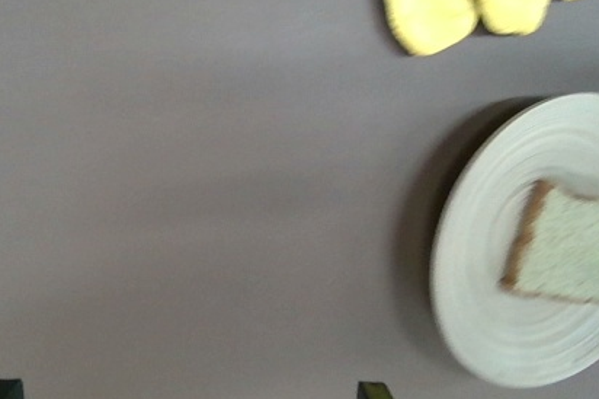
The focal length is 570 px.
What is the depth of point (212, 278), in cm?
48.4
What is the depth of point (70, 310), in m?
0.450
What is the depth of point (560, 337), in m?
0.636
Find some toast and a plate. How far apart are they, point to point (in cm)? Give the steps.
Toast: pixel (575, 257), depth ≈ 59.1 cm
Plate: pixel (479, 325), depth ≈ 57.1 cm
Difference in the image plane ≈ 13.0 cm
Depth difference = 59.1 − 57.1 = 2.0 cm
Distance = √(difference in the image plane² + depth difference²) = √(13.0² + 2.0²) = 13.2 cm
